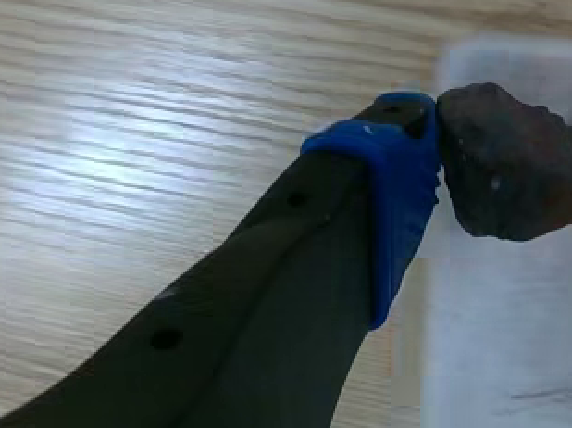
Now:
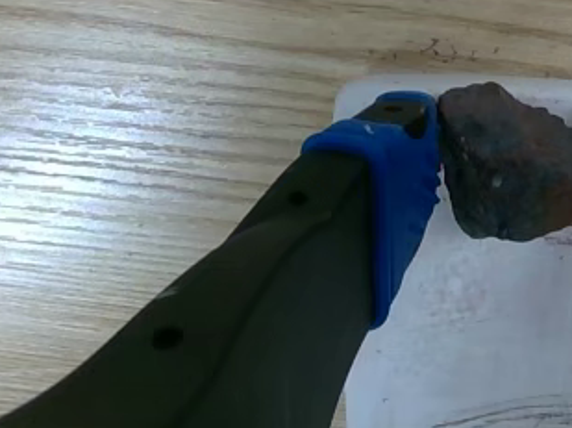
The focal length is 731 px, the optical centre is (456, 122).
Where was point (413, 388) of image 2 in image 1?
[494, 355]
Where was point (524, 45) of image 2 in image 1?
out of view
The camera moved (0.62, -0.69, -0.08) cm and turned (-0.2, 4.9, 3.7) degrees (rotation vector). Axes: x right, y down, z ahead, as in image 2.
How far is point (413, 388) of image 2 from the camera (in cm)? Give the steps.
In image 1: (494, 355)
Lens distortion: small
Without the rotation = (494, 355) rotated by (0.2, -4.9, -3.7) degrees = (446, 351)
Shift in y = 351 − 388 = -37 px
Pixels from centre = 351 − 122 = 229 px
Depth = (focal length × move down − pixels from centre × move ahead) / shift = (731 × (-0.69) − 229 × (-0.08)) / (-37) = (-504.39 − (-18.32)) / (-37) = -486.07 / (-37) = 13.1 cm
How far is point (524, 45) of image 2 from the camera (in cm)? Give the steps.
In image 1: out of view, so can't triangulate
Depth ≈ 12.1 cm
